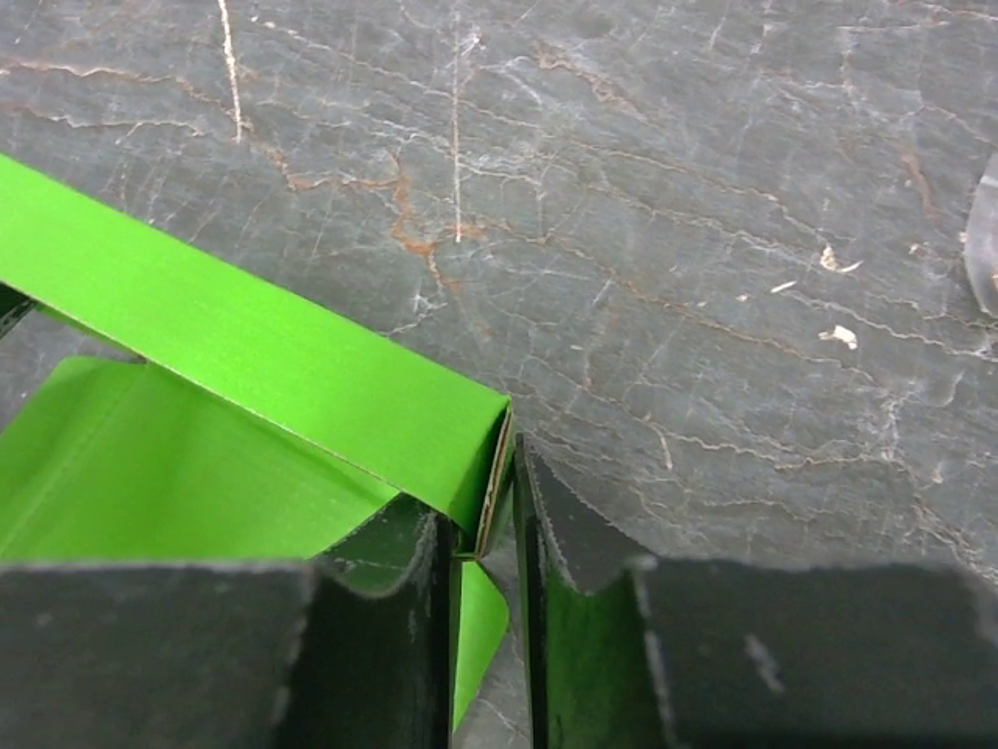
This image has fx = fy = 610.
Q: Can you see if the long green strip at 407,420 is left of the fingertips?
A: Yes.
